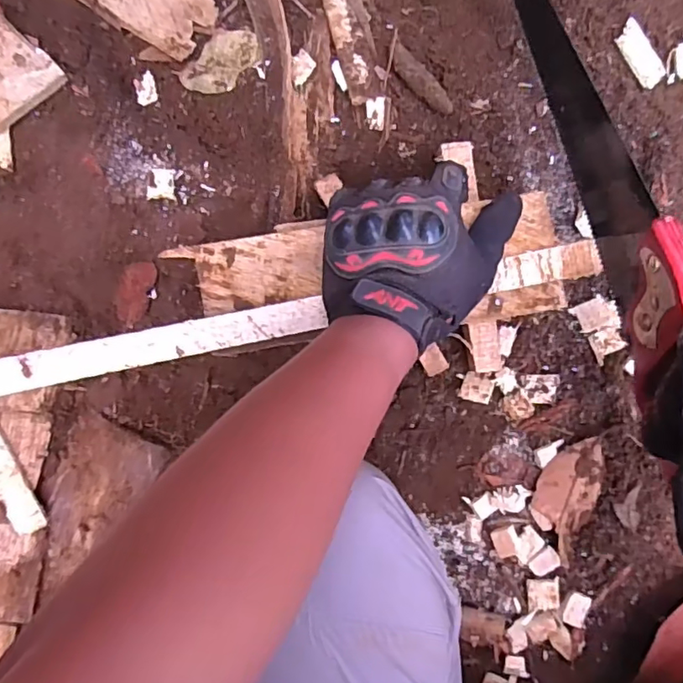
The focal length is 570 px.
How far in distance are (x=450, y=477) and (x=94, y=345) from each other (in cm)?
30.2

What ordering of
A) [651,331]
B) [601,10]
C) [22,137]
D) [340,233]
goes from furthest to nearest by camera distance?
[22,137], [601,10], [340,233], [651,331]

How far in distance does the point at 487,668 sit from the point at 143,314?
42.8 centimetres

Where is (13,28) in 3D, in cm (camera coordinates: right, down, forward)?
(-28.4, -27.5, 51.5)

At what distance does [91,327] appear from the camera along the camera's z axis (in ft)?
1.738

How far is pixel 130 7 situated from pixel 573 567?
624 millimetres

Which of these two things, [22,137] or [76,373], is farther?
[22,137]

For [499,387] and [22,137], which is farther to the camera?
[22,137]

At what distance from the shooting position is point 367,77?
0.487m

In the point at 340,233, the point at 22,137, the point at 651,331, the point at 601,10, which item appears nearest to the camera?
the point at 651,331

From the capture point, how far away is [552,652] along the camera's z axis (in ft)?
1.583

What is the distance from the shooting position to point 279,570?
0.213 meters

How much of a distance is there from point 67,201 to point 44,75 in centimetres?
10.8

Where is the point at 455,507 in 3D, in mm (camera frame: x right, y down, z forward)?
(101, 145, 496)

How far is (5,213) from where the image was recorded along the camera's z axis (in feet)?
1.795

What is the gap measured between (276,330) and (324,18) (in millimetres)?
293

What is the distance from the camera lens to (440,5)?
1.575ft

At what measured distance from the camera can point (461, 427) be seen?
49.6 centimetres

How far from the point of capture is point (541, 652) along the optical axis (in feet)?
1.597

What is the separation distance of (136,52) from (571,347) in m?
0.467

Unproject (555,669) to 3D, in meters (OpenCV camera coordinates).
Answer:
(0.184, 0.280, 0.482)

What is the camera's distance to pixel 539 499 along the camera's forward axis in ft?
1.516
